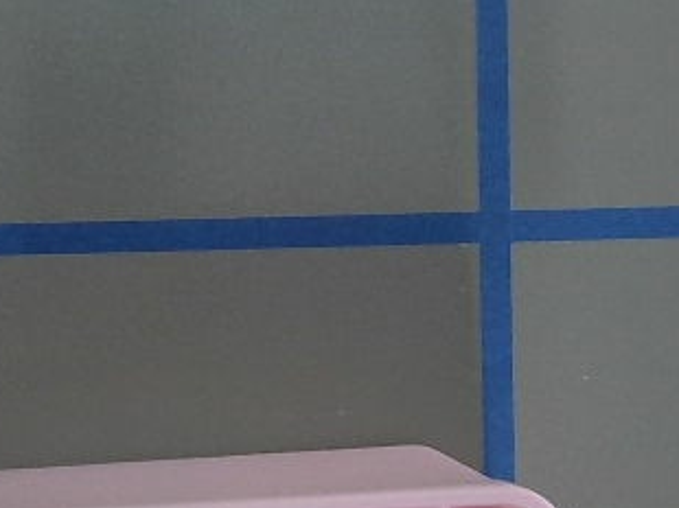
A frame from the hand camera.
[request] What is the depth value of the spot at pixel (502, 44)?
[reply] Somewhere near 32.5 cm.
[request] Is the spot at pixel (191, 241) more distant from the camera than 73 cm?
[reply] No.
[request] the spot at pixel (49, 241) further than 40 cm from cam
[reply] No.
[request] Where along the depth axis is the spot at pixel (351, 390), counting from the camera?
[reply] Approximately 32.3 cm.
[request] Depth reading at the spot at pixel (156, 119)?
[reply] It's 32.0 cm away.
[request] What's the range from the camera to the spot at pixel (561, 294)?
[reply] Its depth is about 32.7 cm.
